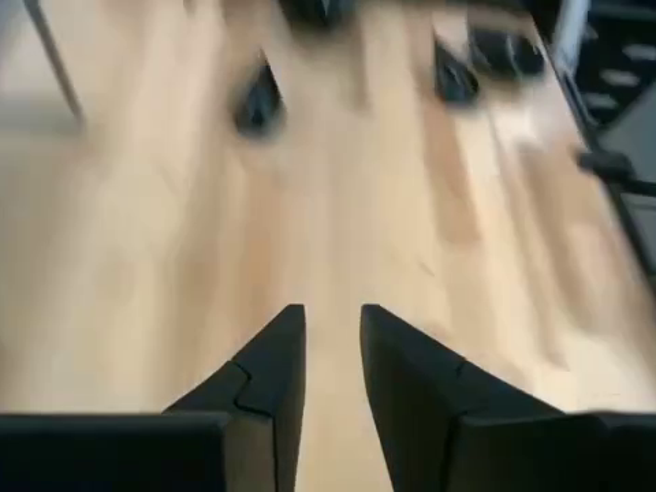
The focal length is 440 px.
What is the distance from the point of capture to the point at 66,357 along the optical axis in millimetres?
286

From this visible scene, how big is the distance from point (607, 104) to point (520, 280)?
1.516 ft

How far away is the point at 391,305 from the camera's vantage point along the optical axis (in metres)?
0.35

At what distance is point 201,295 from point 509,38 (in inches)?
17.93

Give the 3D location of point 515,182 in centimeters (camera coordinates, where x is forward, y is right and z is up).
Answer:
(44.2, 18.0, 6.1)

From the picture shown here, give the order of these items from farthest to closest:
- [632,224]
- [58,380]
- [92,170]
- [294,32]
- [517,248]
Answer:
[294,32], [632,224], [517,248], [92,170], [58,380]

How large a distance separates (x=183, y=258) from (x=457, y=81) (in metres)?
0.34

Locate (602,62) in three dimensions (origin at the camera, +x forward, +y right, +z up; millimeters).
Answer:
(656, 387, 261)

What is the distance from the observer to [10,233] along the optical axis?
32.2 cm

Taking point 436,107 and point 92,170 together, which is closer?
point 92,170

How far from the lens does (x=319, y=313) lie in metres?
0.34

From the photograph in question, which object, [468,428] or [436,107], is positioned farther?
[436,107]

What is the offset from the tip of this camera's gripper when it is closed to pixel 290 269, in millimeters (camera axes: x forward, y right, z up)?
(240, -32, 1)

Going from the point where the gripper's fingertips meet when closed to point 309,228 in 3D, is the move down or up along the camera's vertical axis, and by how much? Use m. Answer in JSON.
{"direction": "up", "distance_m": 0.034}

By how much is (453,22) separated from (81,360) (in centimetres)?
55.9

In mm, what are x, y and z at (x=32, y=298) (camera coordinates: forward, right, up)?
(301, -213, -38)

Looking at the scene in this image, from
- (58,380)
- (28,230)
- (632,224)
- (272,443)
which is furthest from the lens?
(632,224)

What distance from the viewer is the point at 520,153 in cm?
46.5

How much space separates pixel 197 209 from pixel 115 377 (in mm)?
146

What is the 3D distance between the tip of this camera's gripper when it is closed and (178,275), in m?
0.25

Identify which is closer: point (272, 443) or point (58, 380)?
point (272, 443)

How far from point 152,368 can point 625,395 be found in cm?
34.8

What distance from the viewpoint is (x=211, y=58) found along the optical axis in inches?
18.11

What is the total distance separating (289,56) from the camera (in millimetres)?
482

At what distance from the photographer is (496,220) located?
413mm

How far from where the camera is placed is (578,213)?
43.5 centimetres

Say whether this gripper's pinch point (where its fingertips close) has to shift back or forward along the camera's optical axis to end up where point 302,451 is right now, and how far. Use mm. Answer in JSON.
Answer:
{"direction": "forward", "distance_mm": 175}
